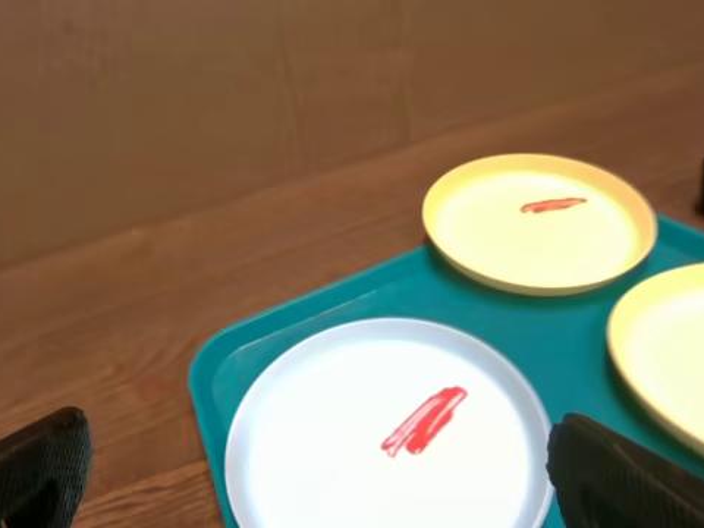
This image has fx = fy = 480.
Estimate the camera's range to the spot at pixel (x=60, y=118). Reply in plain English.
The depth of the spot at pixel (x=60, y=118) is 0.510 metres.
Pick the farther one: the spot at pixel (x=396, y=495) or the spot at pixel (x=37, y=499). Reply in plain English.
Comparing the spot at pixel (x=37, y=499) and the spot at pixel (x=396, y=495), the more distant object is the spot at pixel (x=396, y=495).
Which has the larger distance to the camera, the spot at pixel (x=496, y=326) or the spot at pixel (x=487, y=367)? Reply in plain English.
Depth comparison of the spot at pixel (x=496, y=326) and the spot at pixel (x=487, y=367): the farther is the spot at pixel (x=496, y=326).
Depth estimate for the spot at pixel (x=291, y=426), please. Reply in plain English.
The spot at pixel (x=291, y=426) appears at a camera distance of 0.309 metres.
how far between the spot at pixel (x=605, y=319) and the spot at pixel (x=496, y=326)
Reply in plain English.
The direct distance between the spot at pixel (x=605, y=319) and the spot at pixel (x=496, y=326) works out to 0.076 metres.
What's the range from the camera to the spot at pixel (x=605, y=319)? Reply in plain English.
From the look of it, the spot at pixel (x=605, y=319) is 0.355 metres from the camera.
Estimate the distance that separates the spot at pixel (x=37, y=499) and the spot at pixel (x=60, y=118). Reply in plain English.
In the real scene, the spot at pixel (x=37, y=499) and the spot at pixel (x=60, y=118) are separated by 0.551 metres, point to point.
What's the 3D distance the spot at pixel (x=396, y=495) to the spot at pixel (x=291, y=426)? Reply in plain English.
The estimated distance from the spot at pixel (x=291, y=426) to the spot at pixel (x=396, y=495) is 0.081 metres.
